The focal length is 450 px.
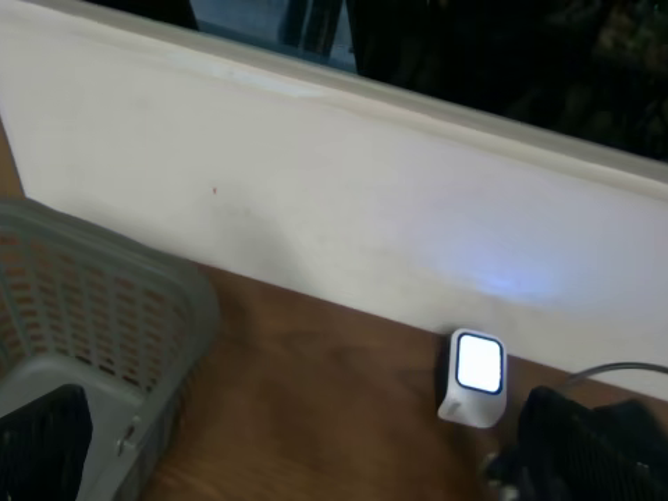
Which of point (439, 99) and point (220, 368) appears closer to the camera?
point (439, 99)

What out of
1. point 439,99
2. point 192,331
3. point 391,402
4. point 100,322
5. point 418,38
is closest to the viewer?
point 192,331

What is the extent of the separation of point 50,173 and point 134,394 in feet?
1.346

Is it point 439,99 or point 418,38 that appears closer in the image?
point 418,38

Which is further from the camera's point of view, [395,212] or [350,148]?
[395,212]

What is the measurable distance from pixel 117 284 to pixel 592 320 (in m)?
0.686

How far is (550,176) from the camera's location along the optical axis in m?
0.580

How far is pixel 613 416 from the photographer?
1.144 feet

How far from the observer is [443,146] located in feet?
1.901

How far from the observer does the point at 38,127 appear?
66.2 centimetres

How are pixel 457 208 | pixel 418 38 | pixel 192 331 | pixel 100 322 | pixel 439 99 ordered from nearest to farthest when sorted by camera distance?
1. pixel 192 331
2. pixel 100 322
3. pixel 418 38
4. pixel 439 99
5. pixel 457 208

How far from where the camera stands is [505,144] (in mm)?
564

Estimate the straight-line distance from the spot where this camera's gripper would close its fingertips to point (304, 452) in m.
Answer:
0.575

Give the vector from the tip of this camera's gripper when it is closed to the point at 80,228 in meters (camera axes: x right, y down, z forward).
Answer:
(-0.248, -0.056, 0.341)

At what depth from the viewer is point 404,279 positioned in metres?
0.741

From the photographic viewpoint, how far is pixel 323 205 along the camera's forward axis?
2.203 ft

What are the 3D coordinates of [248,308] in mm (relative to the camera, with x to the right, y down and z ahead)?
(-146, 98, 759)

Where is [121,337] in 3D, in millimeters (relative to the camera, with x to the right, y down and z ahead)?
(-249, 102, 511)

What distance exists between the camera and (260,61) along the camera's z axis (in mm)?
563

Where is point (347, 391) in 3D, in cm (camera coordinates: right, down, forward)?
(1.9, 21.6, 69.4)

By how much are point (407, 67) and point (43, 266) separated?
0.483 metres

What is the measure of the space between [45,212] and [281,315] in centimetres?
41.3

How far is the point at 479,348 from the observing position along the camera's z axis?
703 millimetres

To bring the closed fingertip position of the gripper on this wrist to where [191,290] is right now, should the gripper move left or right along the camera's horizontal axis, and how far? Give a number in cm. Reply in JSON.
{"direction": "left", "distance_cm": 12.7}

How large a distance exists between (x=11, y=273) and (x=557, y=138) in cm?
66.5

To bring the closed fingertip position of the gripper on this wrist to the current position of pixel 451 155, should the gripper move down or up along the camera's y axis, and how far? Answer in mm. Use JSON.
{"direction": "up", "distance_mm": 155}

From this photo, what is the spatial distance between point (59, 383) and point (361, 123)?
1.699ft
